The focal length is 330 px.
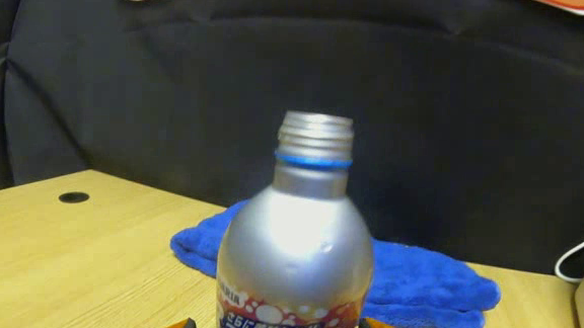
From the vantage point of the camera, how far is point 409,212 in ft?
1.247

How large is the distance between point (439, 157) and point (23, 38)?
93.1 cm

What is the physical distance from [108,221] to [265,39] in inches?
12.90

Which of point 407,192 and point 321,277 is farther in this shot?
point 407,192

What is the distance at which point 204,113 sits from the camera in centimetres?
45.3

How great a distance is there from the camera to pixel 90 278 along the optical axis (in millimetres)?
228

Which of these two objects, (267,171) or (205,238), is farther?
(267,171)

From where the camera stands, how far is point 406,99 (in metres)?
0.343

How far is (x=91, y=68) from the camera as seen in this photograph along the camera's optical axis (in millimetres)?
505

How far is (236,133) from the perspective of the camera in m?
0.447

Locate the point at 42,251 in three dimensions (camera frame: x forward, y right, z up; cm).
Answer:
(25.3, -25.8, -9.8)

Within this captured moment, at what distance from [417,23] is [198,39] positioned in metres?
0.291

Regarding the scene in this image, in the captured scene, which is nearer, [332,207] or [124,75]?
[332,207]

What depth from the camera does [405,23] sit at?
315 mm

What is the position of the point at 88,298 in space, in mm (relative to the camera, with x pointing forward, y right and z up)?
(200, -160, -118)

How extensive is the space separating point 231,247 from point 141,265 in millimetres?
224

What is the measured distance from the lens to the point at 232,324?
3.73 inches

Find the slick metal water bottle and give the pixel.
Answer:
(292, 292)
